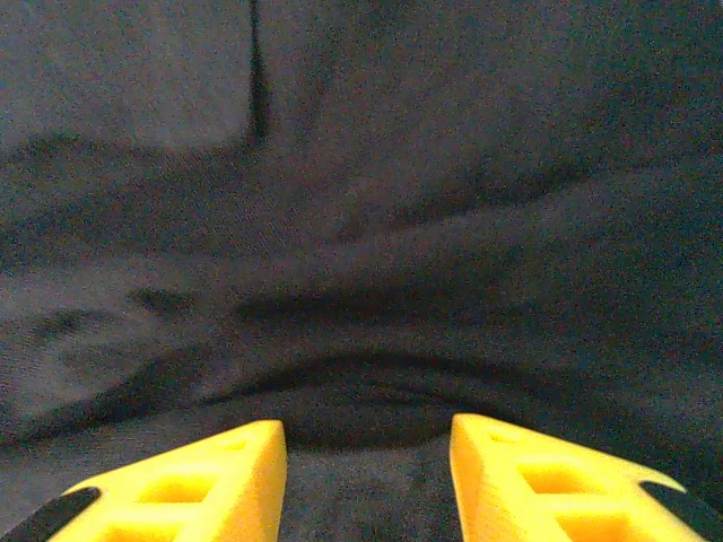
Measured point to point, the surface at x=524, y=147 and the surface at x=267, y=53 are 60 mm apart.
Measured point to point, the surface at x=568, y=98 and the surface at x=368, y=342 are 69 mm apart.
Measured point to point, the surface at x=104, y=481 and the surface at x=144, y=370 are 39 mm apart.
In camera coordinates, the surface at x=267, y=53 has a depth of 97 mm.
The image puts the surface at x=568, y=98 at a depth of 95 mm.
The camera is separated from the surface at x=144, y=370 by 103 mm.
